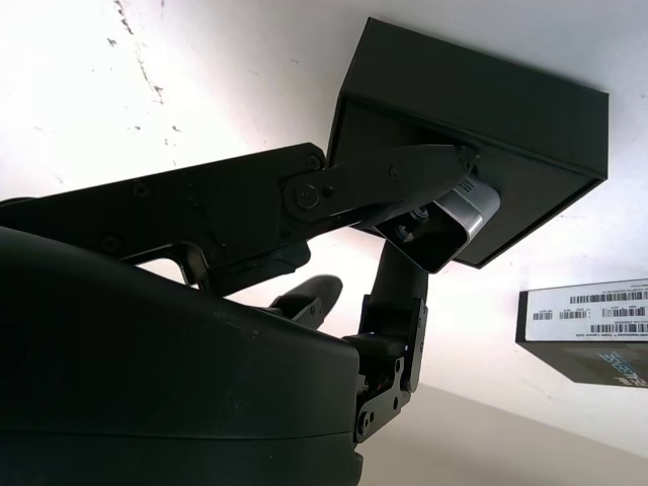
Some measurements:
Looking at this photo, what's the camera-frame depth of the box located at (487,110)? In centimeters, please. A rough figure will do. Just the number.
12

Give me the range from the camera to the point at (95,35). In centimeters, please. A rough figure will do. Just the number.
19

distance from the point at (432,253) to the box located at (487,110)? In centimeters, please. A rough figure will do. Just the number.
5

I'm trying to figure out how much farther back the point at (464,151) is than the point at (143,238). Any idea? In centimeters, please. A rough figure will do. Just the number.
5

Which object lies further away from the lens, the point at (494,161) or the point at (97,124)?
point at (97,124)

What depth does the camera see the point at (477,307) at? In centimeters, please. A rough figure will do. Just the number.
34

